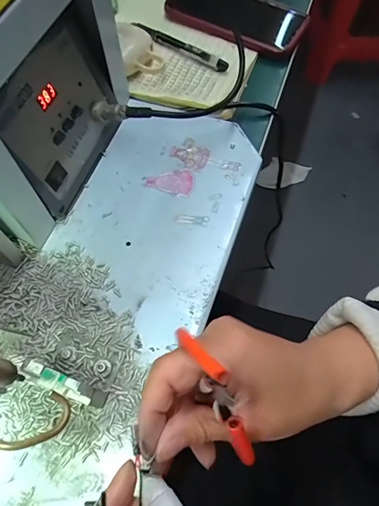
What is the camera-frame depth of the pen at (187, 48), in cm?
41.9
